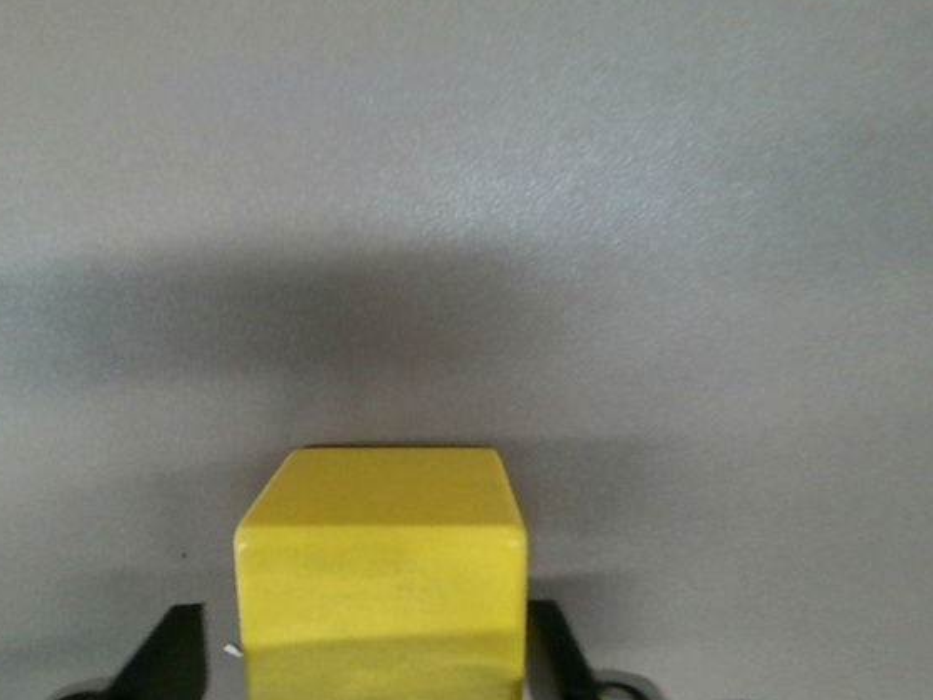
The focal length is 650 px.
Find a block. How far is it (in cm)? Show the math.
Location: (383, 555)
Edges: (241, 613), (524, 613)
Apparent span = 524 − 241 = 283 px
Actual span ≈ 5.2 cm
Distance = focal length × actual span ÷ apparent span = 650 × 5.2 ÷ 283 = 11.9 cm
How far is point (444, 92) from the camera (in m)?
0.142
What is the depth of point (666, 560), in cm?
16.0
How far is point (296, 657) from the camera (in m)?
0.119
